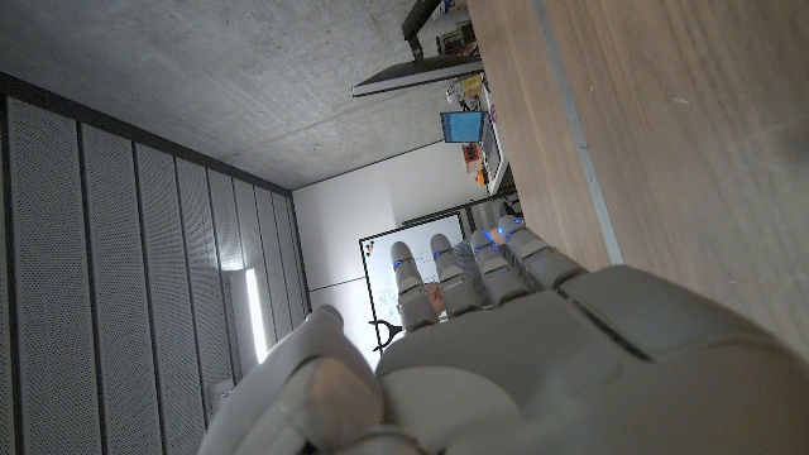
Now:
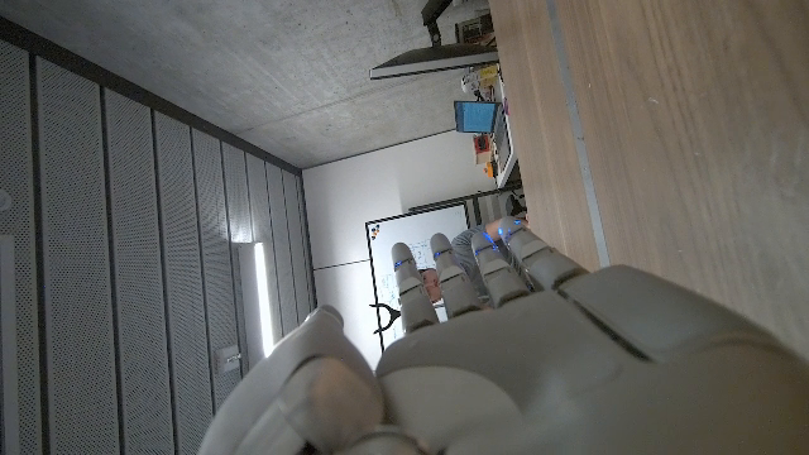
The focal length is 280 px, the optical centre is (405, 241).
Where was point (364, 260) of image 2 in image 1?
[360, 278]
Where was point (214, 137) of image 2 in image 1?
[199, 165]
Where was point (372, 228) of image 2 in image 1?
[366, 244]
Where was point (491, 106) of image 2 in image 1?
[477, 115]
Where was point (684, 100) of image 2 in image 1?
[728, 98]
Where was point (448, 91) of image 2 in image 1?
[433, 103]
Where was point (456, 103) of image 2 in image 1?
[443, 114]
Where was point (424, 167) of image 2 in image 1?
[414, 179]
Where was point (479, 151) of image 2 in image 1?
[469, 160]
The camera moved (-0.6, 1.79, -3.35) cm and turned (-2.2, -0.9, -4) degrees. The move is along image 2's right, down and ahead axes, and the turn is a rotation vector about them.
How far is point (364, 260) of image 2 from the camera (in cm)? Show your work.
Match in image 1: (360, 278)
Lens distortion: small
With the camera's turn undone = (360, 278) rotated by (2.2, 0.9, 4) degrees = (363, 264)
Disparity in y = 264 − 260 = 4 px, too small to triangulate
Estimated depth ≈ 242.5 cm
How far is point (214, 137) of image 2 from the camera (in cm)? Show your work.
Match in image 1: (199, 165)
Lens distortion: small
With the camera's turn undone = (199, 165) rotated by (2.2, 0.9, 4) degrees = (209, 140)
Disparity in x = 209 − 214 = -5 px, too small to triangulate
Estimated depth ≈ 172.1 cm
